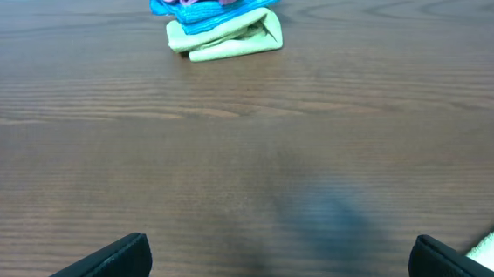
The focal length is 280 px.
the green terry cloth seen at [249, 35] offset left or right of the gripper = left by 1.5 inches
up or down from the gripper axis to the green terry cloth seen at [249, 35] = up
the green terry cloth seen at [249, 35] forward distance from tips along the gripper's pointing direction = 13.7 inches
